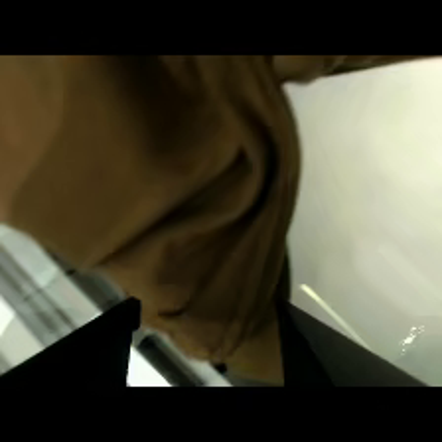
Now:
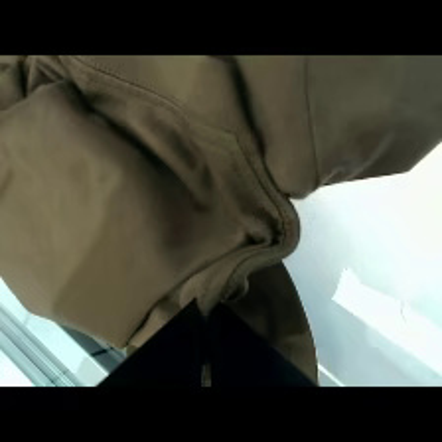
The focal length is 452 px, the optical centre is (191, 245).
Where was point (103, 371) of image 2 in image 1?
[78, 291]
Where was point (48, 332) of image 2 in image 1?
[20, 247]
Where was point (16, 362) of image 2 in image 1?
out of view
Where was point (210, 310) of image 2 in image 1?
on the gripper
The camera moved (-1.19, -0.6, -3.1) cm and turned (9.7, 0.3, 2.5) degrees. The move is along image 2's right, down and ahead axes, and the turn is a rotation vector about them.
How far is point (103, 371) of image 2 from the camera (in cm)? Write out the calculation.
Same point in image 1: (78, 291)
Lens distortion: small
With the camera's turn undone = (78, 291) rotated by (-9.7, -0.3, -2.5) degrees = (76, 376)
Disparity in x = 76 - 103 = -27 px
Pixels from centre = 76 - 191 = -115 px
Depth = (focal length · move right - pixels from centre · move ahead) / disparity = (452 · (-1.19) - (-115) · (-3.1)) / (-27) = (-537.88 - 356.5) / (-27) = -894.38 / (-27) = 33.1 cm
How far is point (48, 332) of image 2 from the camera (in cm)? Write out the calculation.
Same point in image 1: (20, 247)
Lens distortion: small
With the camera's turn undone = (20, 247) rotated by (-9.7, -0.3, -2.5) degrees = (16, 332)
Disparity in x = 16 - 48 = -32 px
Pixels from centre = 16 - 191 = -175 px
Depth = (focal length · move right - pixels from centre · move ahead) / disparity = (452 · (-1.19) - (-175) · (-3.1)) / (-32) = (-537.88 - 542.5) / (-32) = -1080.38 / (-32) = 33.8 cm
